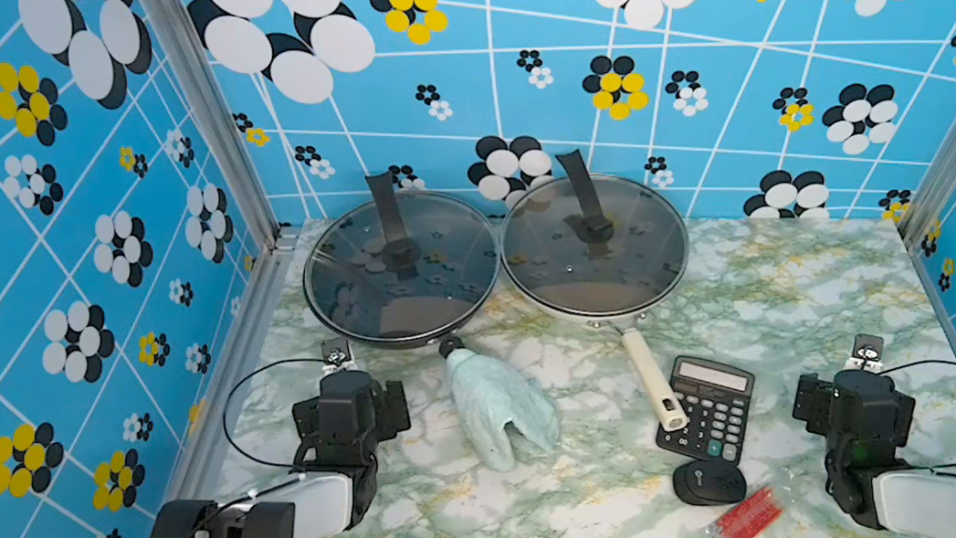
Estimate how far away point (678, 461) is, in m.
0.944
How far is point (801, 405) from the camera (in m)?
0.896
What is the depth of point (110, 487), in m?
0.844
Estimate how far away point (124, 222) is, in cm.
87.4
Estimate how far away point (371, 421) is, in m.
0.762
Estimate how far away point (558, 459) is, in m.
0.953
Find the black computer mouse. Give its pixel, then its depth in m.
(705, 481), 0.895 m
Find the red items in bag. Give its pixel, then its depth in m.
(741, 524), 0.878 m
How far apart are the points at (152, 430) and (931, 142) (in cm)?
128.2
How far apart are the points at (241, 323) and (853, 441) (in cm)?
96.6
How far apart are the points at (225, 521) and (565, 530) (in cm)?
48.9
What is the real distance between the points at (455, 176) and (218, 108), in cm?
38.4
